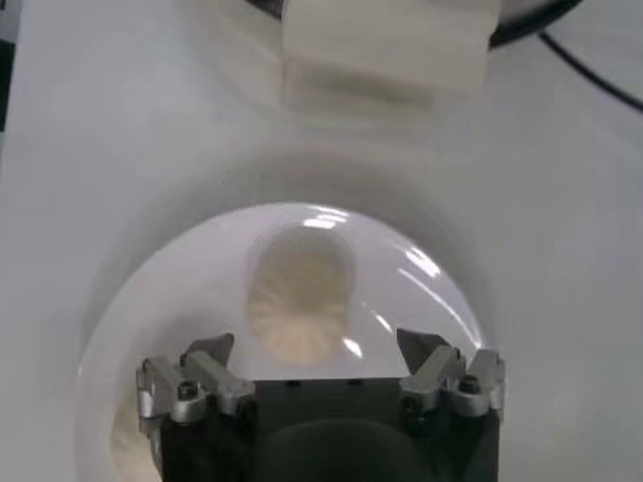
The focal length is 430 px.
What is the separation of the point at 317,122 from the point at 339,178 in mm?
51

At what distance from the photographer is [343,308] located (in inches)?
12.68

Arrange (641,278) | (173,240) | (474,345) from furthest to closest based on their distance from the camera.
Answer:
(641,278) > (474,345) > (173,240)

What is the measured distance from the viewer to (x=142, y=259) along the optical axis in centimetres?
33.0

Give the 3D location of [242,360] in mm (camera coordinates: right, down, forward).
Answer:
(-61, 93, 332)

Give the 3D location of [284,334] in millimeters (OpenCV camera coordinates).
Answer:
(-27, 67, 307)

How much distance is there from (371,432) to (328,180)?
0.830ft

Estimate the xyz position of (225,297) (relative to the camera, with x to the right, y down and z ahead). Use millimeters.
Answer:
(-74, 44, 331)

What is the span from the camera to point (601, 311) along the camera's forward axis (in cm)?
38.9

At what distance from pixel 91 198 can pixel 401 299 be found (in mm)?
258

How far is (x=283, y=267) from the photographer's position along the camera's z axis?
1.054ft

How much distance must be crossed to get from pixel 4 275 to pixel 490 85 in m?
0.431

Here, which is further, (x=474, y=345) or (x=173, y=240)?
(x=474, y=345)

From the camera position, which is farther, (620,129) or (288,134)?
(620,129)

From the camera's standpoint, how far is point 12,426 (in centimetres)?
30.4

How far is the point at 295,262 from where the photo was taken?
32.5 centimetres

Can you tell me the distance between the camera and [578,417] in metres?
0.378

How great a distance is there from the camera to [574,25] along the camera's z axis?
411 mm

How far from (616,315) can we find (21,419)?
49.7cm

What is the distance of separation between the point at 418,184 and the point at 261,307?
0.171m

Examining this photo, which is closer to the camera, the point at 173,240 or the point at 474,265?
the point at 173,240

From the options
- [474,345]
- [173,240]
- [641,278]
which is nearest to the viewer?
[173,240]

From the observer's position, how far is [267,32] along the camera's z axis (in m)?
0.363
